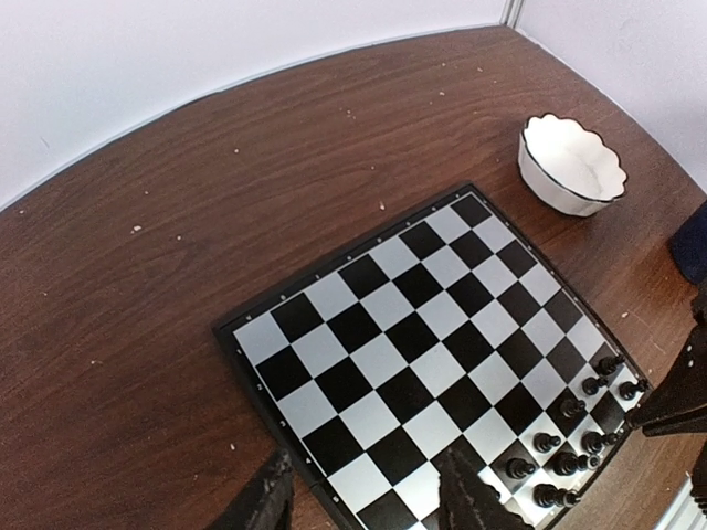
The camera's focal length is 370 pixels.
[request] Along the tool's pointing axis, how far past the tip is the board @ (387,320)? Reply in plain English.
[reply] In the pointing direction, the distance still to close between the jaws and the board @ (387,320) is 18.1 cm.
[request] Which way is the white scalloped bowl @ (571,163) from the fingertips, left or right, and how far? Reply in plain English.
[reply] The TCP must translate sideways to align with the white scalloped bowl @ (571,163), by 25.3 cm right.
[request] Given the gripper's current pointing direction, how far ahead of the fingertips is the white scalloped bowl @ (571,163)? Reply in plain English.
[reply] The approach-axis offset between the TCP and the white scalloped bowl @ (571,163) is 36.1 cm.
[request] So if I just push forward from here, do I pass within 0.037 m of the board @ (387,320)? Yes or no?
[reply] No.
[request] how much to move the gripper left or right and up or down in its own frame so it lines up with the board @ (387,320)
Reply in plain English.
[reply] The alignment correction needed for the board @ (387,320) in the end effector's frame is 1.5 cm right and 6.1 cm down.
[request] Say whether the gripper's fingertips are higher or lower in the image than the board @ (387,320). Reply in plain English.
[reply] The gripper's fingertips are lower in the image.
